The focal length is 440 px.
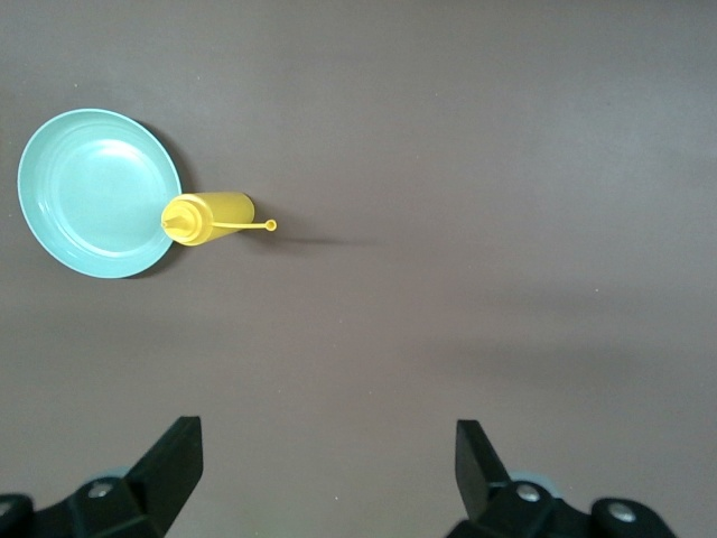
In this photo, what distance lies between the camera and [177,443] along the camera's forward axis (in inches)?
5.12

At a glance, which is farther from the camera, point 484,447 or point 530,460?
point 530,460

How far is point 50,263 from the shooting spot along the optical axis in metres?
0.557

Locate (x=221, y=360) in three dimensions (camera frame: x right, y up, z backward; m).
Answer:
(-0.186, -0.119, -0.575)

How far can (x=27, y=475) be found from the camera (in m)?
0.623

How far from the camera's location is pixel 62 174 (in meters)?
0.523

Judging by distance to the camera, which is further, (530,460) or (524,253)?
(530,460)

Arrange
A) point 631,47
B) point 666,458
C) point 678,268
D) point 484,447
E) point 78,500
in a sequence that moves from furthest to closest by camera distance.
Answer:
point 666,458, point 678,268, point 631,47, point 484,447, point 78,500

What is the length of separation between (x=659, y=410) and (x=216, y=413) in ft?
1.941

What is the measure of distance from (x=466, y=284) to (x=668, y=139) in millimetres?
285

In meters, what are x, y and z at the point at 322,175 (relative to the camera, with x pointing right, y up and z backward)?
(-0.047, 0.115, -0.521)

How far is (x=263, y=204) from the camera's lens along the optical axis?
0.531m

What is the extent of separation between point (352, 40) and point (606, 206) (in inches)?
14.06

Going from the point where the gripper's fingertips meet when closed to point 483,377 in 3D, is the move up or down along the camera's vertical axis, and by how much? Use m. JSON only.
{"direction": "down", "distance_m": 0.079}

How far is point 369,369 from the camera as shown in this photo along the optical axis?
0.569 m

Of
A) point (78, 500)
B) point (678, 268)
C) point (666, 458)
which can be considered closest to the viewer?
point (78, 500)

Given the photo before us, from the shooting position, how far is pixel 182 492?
0.134 meters

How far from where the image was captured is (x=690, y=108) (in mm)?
491

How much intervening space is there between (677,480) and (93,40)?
930 mm

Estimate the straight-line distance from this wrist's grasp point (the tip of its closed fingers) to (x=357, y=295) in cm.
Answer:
38.6

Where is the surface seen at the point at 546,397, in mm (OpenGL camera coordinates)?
(243, -166, -568)

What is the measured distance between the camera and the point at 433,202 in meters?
0.522

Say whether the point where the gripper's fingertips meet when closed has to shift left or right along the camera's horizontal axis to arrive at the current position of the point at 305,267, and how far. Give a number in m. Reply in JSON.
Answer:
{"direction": "left", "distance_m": 0.059}

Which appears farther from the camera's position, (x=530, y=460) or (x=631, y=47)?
(x=530, y=460)

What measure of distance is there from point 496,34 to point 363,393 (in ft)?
1.523

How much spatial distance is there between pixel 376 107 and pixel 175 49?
0.243 meters

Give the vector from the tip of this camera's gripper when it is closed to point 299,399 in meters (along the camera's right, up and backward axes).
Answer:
(-0.072, -0.113, -0.418)
